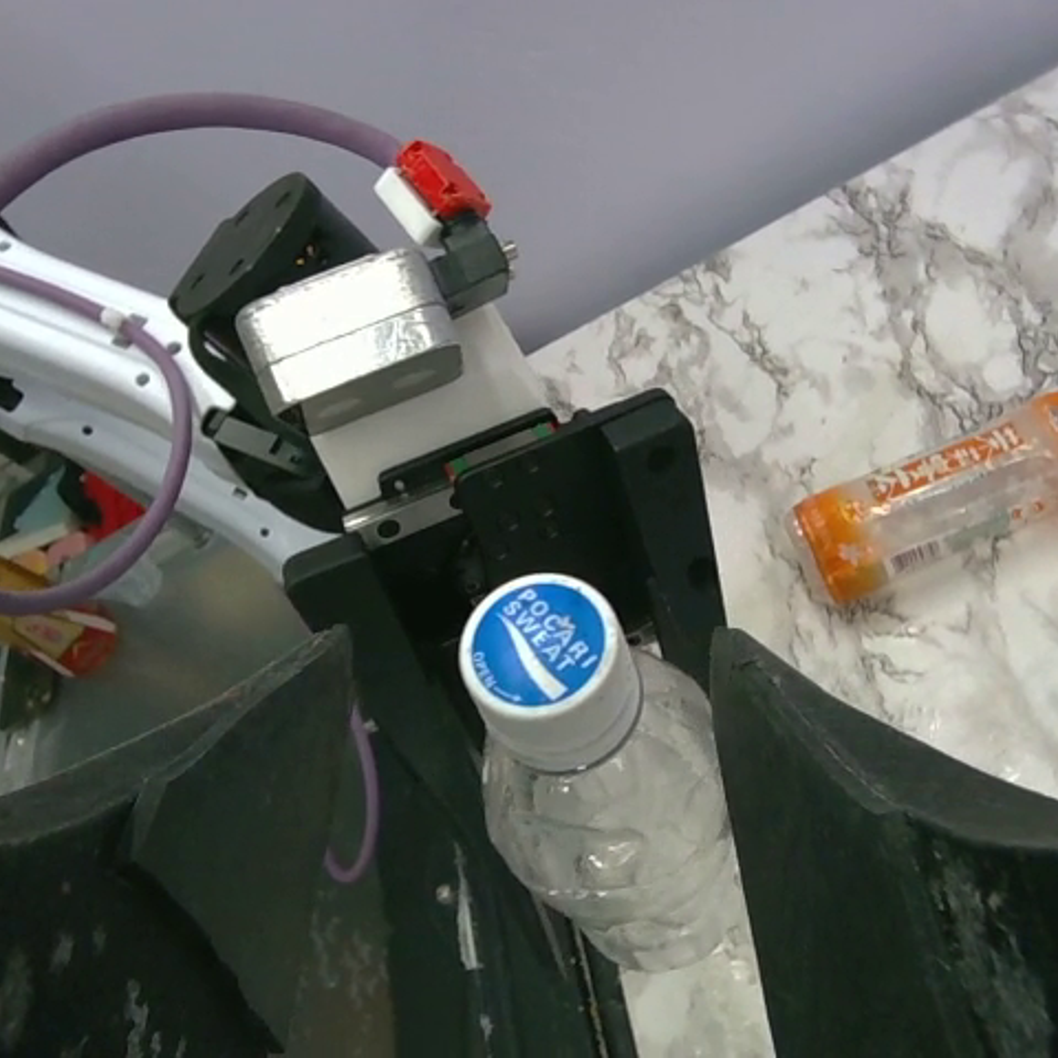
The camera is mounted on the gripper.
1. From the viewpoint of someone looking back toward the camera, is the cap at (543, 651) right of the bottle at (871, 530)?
Yes
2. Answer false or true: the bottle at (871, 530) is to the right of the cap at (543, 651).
True
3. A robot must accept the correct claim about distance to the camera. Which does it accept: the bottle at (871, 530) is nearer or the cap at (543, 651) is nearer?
The cap is nearer
